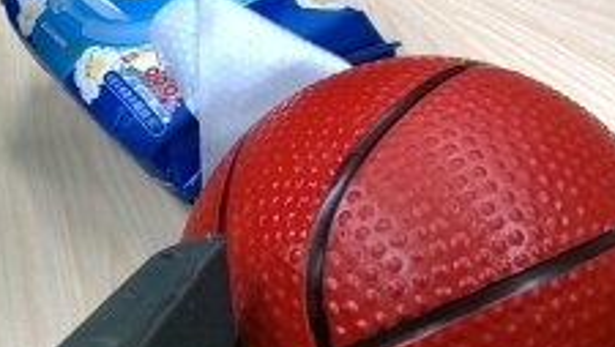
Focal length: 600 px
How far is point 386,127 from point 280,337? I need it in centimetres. About 3.7 centimeters
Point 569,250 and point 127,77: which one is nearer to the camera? Point 569,250
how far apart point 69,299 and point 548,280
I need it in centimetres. About 22.4 centimeters
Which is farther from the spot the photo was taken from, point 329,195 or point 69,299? Point 69,299
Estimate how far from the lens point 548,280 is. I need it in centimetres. About 8.1 centimeters
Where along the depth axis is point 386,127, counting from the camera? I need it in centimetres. About 9.5 centimeters
